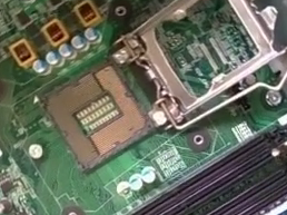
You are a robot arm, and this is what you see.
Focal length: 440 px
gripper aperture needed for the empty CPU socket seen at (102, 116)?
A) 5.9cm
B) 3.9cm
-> B
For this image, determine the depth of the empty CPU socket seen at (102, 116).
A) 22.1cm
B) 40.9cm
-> A
